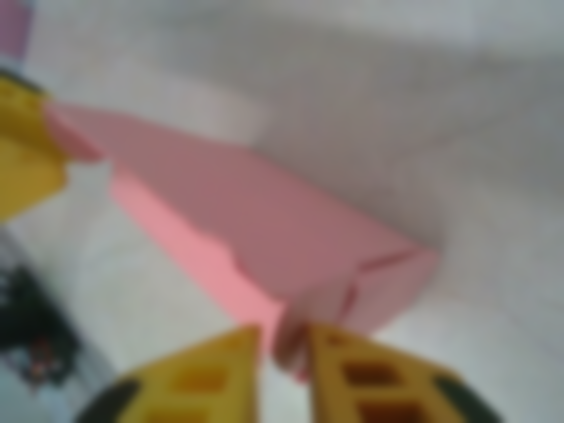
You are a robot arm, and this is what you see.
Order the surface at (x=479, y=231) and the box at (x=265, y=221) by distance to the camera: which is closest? The box at (x=265, y=221).
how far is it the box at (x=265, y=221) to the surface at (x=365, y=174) 12.0 centimetres.
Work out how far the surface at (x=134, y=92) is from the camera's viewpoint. 36.4 centimetres.
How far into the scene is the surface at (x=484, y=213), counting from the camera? 17.6 centimetres.
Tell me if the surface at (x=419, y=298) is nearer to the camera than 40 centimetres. Yes.
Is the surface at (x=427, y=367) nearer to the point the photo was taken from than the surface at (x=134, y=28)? Yes.
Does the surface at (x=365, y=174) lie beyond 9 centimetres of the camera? Yes.
